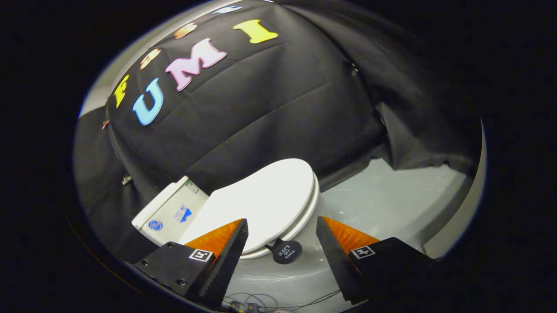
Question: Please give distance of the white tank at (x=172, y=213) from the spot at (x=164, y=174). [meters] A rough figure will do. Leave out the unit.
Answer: 0.56

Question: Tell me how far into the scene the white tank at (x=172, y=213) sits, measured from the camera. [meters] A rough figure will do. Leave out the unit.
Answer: 0.36

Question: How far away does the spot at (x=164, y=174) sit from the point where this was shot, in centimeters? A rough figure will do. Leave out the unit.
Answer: 72

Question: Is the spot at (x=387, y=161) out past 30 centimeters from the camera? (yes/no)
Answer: Yes

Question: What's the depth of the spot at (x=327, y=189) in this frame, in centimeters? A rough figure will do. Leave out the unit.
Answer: 77

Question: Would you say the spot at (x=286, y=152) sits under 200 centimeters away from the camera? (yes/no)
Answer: Yes

